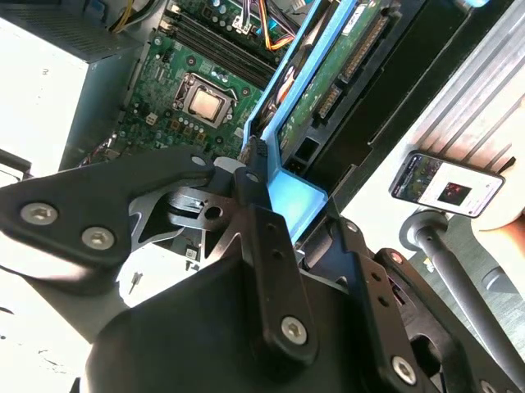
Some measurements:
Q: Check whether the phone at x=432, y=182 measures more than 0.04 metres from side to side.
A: Yes.
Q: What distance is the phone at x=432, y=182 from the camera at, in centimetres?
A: 48.4
